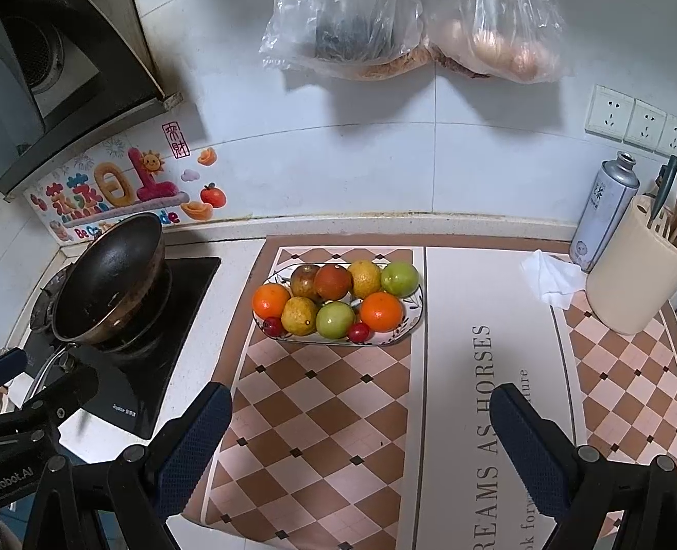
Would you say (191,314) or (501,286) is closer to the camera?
(501,286)

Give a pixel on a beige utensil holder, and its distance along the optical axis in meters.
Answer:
(625, 285), 0.346 meters

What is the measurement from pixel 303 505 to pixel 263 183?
1.782ft

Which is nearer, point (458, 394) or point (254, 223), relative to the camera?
point (458, 394)

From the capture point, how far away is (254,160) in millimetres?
550

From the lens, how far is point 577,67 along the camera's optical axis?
29.7cm

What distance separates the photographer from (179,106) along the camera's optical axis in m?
0.465

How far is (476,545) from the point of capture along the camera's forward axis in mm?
253

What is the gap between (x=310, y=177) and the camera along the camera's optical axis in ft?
1.853

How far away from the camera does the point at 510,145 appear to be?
439 millimetres

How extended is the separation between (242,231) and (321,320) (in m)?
0.331

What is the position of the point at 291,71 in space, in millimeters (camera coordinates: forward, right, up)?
(412, -75, 308)

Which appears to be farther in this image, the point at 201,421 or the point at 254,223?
the point at 254,223

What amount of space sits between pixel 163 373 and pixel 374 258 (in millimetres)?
439

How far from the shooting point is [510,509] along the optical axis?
274 millimetres

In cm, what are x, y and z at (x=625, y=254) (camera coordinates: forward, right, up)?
(33.5, 42.8, 4.1)

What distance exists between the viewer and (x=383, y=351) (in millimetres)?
459

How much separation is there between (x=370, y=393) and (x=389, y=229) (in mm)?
321
